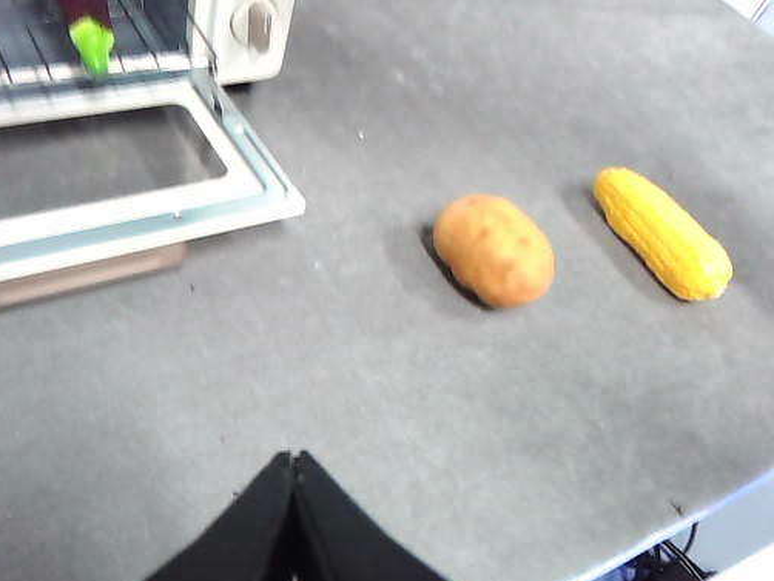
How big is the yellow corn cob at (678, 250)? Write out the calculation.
True span ≈ 13.6 cm
Endpoints: (600, 172), (721, 293)
Span in pixels = √((721 − 600)² + (293 − 172)²) = 171 px
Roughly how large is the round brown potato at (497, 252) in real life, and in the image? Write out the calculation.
True span ≈ 8.7 cm
Endpoints: (450, 205), (539, 295)
Span in pixels = √((539 − 450)² + (295 − 205)²) = 127 px
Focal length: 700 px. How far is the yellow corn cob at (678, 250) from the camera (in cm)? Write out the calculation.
Distance from the camera = focal length × true span ÷ span in pixels = 700 × 13.6 ÷ 171 = 55.7 cm
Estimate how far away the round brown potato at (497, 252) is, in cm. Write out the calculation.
Distance from the camera = focal length × true span ÷ span in pixels = 700 × 8.7 ÷ 127 = 48.0 cm
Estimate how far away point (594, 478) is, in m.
0.43
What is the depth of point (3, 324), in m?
0.42
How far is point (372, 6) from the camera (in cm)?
72.6
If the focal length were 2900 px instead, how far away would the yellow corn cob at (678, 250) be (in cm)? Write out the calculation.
Distance from the camera = focal length × true span ÷ span in pixels = 2900 × 13.6 ÷ 171 = 230.6 cm
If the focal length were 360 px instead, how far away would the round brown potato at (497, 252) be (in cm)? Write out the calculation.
Distance from the camera = focal length × true span ÷ span in pixels = 360 × 8.7 ÷ 127 = 24.7 cm
